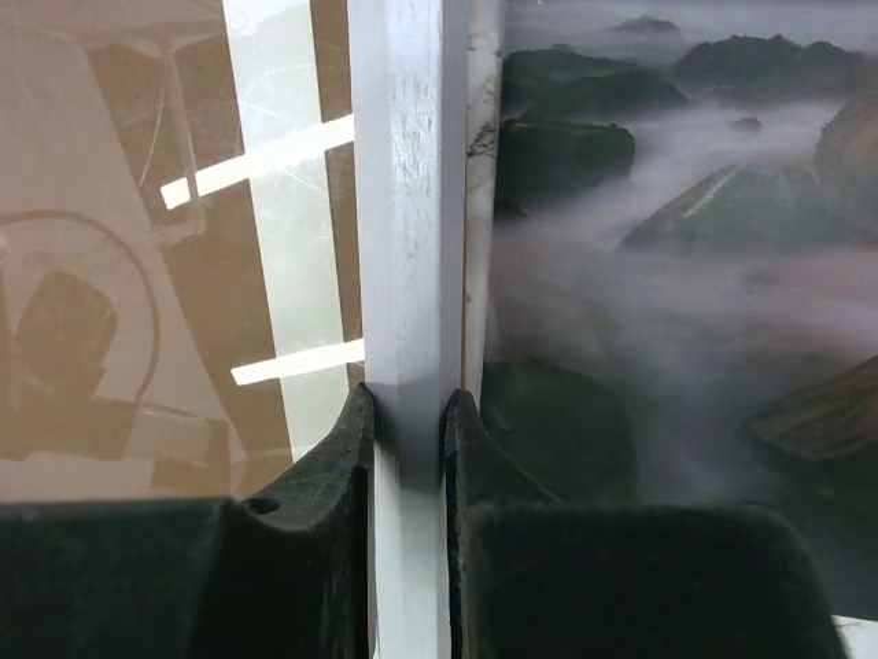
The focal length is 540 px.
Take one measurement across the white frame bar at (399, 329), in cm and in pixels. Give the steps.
True span ≈ 2.4 cm
Opposite edges: (364, 329), (461, 329)
Apparent span = 461 − 364 = 97 px
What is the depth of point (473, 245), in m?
0.163
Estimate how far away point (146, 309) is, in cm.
18.5
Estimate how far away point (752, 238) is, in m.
0.147
